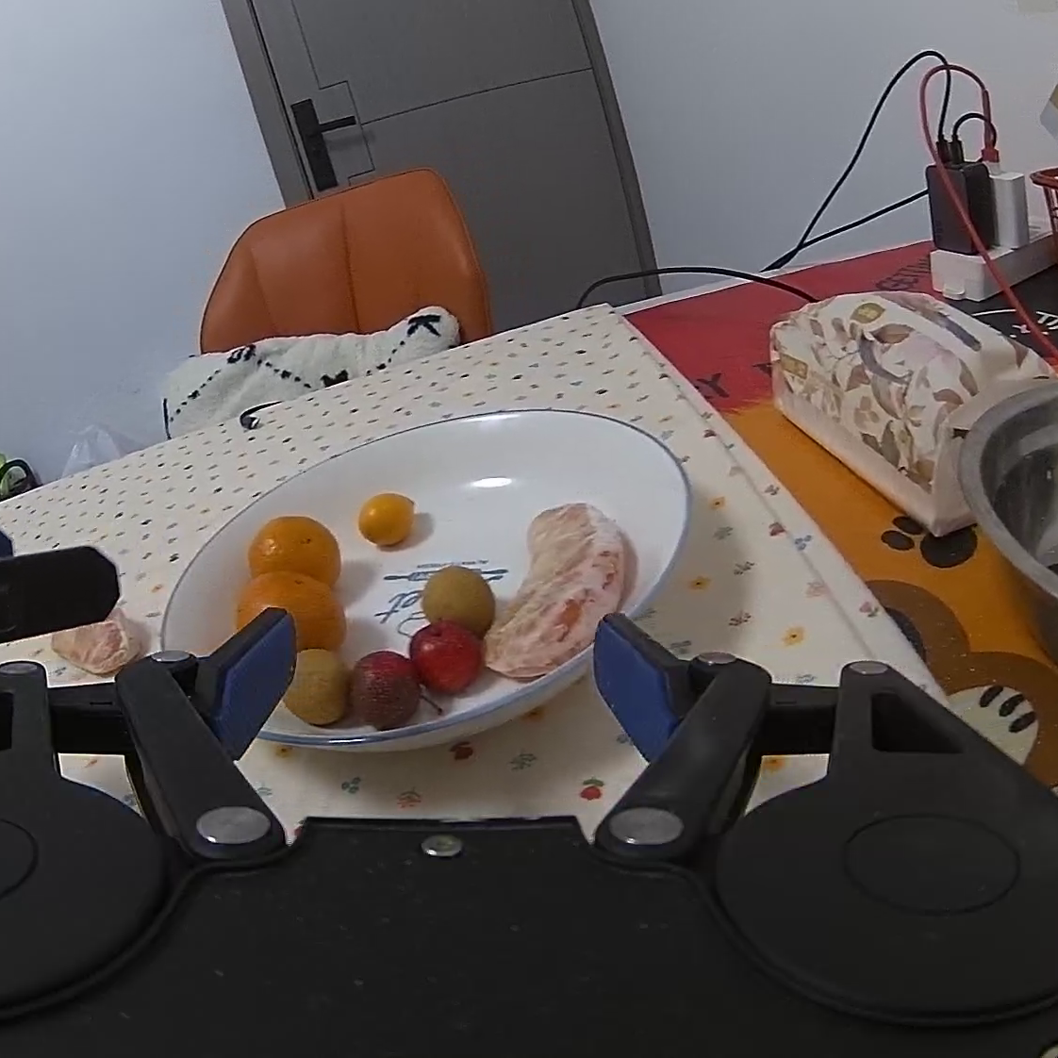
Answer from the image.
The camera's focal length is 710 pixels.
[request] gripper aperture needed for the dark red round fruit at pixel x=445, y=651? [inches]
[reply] 0.9 inches.
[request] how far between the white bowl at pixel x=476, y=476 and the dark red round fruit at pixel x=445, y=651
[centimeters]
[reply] 13.0 centimeters.
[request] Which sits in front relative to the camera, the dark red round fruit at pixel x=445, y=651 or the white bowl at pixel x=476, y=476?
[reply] The dark red round fruit.
